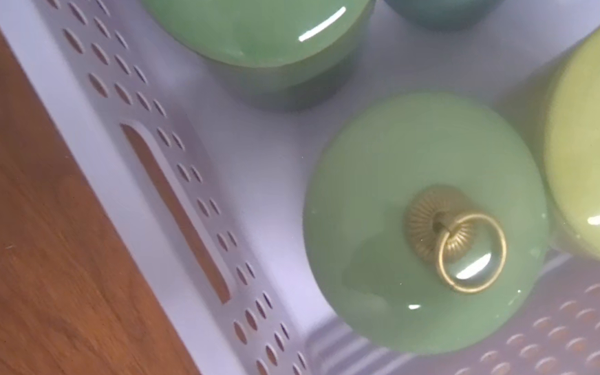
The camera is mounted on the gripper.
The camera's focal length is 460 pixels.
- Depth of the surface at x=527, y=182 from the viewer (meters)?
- Somewhere near 0.138 m.
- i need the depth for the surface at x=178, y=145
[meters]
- Its depth is about 0.212 m.
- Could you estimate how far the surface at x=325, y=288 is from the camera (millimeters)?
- 147 mm from the camera.
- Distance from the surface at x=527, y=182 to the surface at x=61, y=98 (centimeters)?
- About 14.6 cm, straight-line.
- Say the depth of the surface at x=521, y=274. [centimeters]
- The camera is 13.6 cm from the surface at x=521, y=274.
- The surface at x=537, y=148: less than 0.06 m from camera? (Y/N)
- N
